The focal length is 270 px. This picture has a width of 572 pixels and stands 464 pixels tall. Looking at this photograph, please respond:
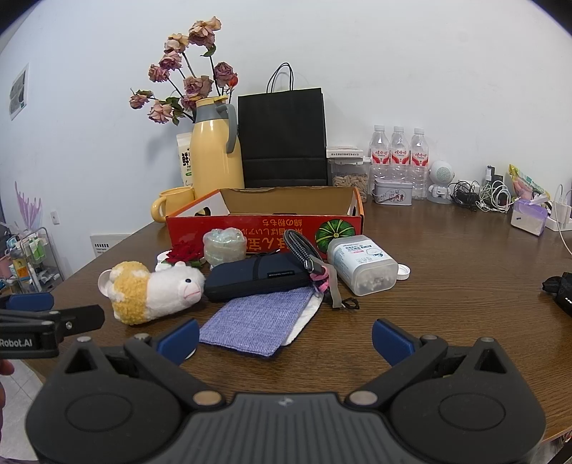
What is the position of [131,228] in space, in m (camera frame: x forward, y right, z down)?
(1.078, -0.722, -0.136)

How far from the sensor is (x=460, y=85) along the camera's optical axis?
584 mm

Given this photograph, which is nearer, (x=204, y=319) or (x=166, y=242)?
(x=204, y=319)

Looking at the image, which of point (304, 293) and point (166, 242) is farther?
point (166, 242)

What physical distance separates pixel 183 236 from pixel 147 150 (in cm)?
72.1

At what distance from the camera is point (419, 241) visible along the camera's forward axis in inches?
17.83

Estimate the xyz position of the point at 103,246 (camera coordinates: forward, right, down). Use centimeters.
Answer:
(115.9, -96.6, -5.7)

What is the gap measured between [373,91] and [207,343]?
31.96 inches

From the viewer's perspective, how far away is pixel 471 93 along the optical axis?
58.4cm

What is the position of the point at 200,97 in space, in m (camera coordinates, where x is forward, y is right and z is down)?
(0.597, -0.232, -0.434)

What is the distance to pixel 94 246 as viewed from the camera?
3.851ft

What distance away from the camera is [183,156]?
697 mm

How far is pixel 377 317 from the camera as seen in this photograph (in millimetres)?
273

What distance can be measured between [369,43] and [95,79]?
3.841 ft

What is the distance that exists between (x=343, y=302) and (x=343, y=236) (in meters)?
0.123

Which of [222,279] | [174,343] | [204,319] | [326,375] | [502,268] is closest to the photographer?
[174,343]

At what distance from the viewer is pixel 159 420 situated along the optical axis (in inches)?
1.72

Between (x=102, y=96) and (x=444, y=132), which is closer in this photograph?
(x=444, y=132)

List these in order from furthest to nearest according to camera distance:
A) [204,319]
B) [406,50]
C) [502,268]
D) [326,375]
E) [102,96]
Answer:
[102,96]
[406,50]
[502,268]
[204,319]
[326,375]

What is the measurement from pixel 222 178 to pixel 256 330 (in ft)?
1.613

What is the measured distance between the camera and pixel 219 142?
598 mm

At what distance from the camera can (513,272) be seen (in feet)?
1.046

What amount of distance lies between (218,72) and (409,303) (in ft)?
2.276
